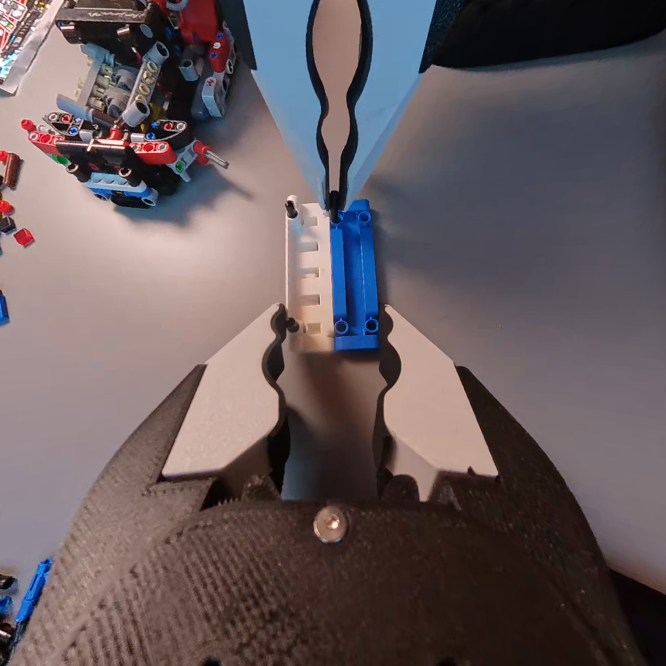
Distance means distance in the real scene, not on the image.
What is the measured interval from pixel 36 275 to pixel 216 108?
0.511 feet

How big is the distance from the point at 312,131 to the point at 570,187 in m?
0.157

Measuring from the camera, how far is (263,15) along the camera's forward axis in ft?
0.288

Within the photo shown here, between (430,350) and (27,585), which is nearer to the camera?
(430,350)

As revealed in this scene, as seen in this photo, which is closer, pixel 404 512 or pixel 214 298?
pixel 404 512

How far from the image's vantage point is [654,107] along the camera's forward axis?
0.566 ft

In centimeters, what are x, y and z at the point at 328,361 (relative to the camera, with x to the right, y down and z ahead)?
(-0.3, 1.6, 15.2)

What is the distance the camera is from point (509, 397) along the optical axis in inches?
5.59

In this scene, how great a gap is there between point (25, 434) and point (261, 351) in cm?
16.1

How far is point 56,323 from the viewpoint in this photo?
16.7cm

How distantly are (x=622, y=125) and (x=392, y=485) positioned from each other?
25.5 centimetres

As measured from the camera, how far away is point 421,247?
0.535ft

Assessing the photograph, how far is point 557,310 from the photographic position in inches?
5.91

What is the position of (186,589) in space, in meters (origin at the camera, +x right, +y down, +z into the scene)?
(-0.022, 0.039, 0.043)

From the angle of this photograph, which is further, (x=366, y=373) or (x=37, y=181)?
(x=37, y=181)

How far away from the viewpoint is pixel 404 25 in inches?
3.59

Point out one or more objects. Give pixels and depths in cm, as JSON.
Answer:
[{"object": "grey bench", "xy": [126, 324], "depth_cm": 16.4}, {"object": "small black pin", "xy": [334, 202], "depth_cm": 14.7}, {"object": "half-built model", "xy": [137, 97], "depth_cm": 15.2}]

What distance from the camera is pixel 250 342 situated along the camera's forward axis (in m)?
0.103
